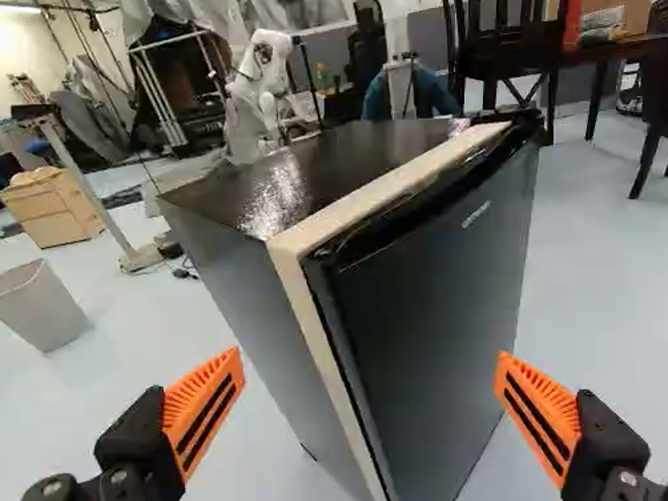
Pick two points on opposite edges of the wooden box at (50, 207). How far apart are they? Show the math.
Real span ≈ 64.7 cm
Endpoints: (28, 175), (74, 240)
Apparent span = √((74 - 28)² + (240 - 175)²) = 80 px
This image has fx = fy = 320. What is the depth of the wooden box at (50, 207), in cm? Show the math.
Distance from the camera = focal length × real span / apparent span = 320 × 64.7 / 80 = 258.8 cm
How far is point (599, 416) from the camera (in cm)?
12.8
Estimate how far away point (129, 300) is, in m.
1.865
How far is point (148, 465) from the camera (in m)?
0.108
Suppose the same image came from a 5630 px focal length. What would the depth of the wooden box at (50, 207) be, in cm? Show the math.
Distance from the camera = focal length × real span / apparent span = 5630 × 64.7 / 80 = 4553.3 cm
